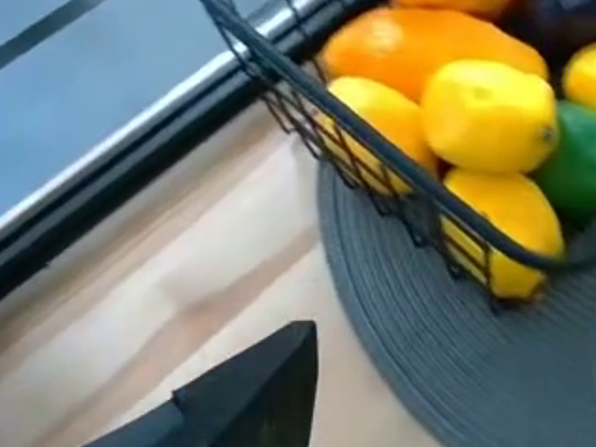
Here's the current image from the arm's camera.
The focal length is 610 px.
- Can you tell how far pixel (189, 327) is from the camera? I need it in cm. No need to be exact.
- Roughly 31 cm from the viewpoint.
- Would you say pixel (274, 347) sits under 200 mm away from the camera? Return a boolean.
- True
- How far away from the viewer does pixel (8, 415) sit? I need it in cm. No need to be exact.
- Maybe 31 cm.
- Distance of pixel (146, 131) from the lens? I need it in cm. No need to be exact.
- Around 35 cm.
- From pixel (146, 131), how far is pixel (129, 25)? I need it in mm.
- approx 1421 mm
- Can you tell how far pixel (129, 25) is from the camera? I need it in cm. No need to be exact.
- Pixel (129, 25) sits about 166 cm away.
